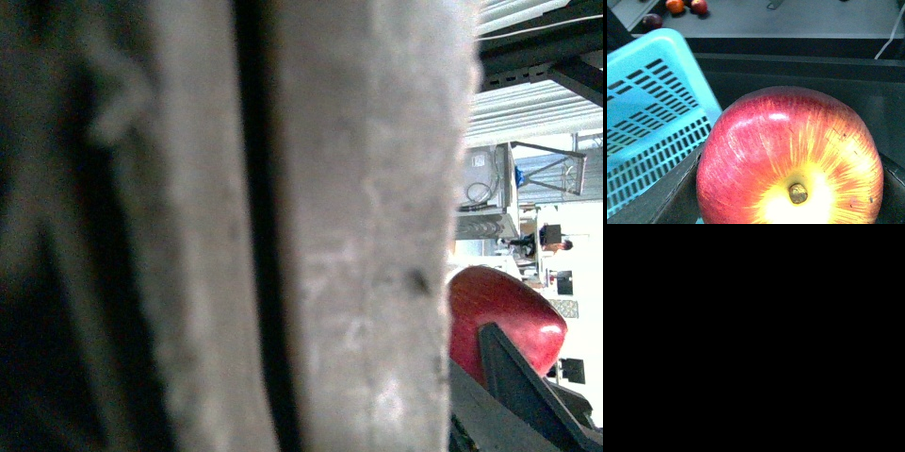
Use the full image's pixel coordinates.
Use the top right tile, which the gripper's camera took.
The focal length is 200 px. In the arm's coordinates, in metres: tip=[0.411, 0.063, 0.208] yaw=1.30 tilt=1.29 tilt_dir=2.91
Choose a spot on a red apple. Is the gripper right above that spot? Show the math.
Red apple: at (791, 158)
Spot straight below the gripper: (784, 150)
Offset right in the picture ~ 0.003 m
Offset up in the picture ~ -0.023 m
Picture right, in the arm's axes = (cos(yaw), sin(yaw)) = (cos(1.30), sin(1.30)) = (0.267, 0.964)
Picture up, in the arm's axes = (-sin(yaw), cos(yaw)) = (-0.964, 0.267)
Move = offset right * picture right + offset up * picture up = 0.003 * (0.267, 0.964) + (-0.023) * (-0.964, 0.267) = (0.023, -0.003) m
Target = tip + move = (0.411, 0.063) + (0.023, -0.003) = (0.434, 0.060) m
Distance to move = sqrt(0.023**2 + (-0.003)**2) = 0.023 m
Lined up (within 0.02 m)? 0.023 >= 0.02, so no
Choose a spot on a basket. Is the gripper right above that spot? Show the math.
Basket: at (647, 117)
Spot straight below the gripper: (784, 150)
Offset right in the picture ~ -0.247 m
Offset up in the picture ~ 0.174 m
Picture right, in the arm's axes = (cos(yaw), sin(yaw)) = (cos(1.30), sin(1.30)) = (0.267, 0.964)
Picture up, in the arm's axes = (-sin(yaw), cos(yaw)) = (-0.964, 0.267)
Move = offset right * picture right + offset up * picture up = -0.247 * (0.267, 0.964) + 0.174 * (-0.964, 0.267) = (-0.234, -0.192) m
Target = tip + move = (0.411, 0.063) + (-0.234, -0.192) = (0.177, -0.129) m
Distance to move = sqrt((-0.234)**2 + (-0.192)**2) = 0.303 m
Lined up (within 0.02 m)? 0.303 >= 0.02, so no
